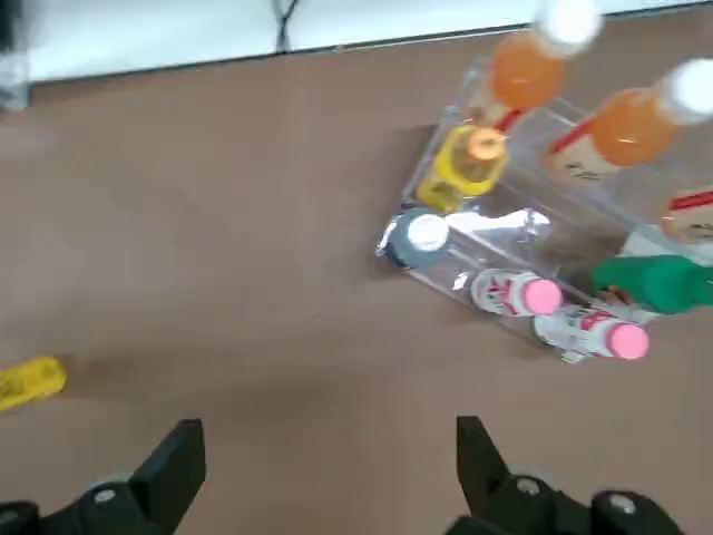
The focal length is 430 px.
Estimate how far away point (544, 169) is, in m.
0.484
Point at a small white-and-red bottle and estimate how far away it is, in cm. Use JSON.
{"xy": [506, 292], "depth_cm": 52.5}
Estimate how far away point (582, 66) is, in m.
0.675
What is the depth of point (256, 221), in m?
0.680
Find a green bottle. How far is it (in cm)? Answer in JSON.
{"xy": [666, 283], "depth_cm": 44.5}
